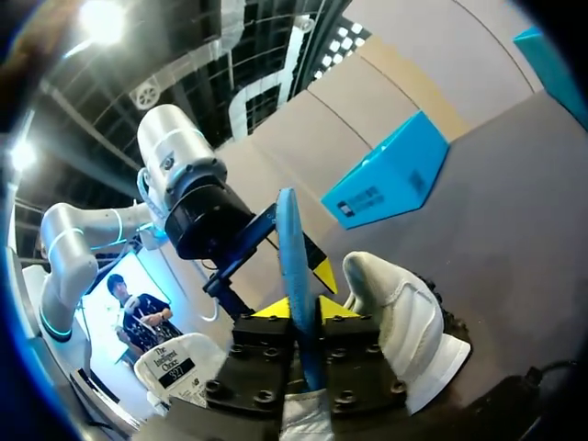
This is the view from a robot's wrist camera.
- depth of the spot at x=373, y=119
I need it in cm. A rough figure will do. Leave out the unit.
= 174
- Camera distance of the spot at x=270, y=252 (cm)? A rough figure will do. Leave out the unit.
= 160
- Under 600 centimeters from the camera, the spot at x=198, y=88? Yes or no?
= Yes
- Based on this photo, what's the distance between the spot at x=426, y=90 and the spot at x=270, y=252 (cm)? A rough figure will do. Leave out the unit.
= 240
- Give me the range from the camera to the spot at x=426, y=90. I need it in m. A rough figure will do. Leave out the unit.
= 1.45
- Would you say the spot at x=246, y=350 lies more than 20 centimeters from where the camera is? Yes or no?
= No
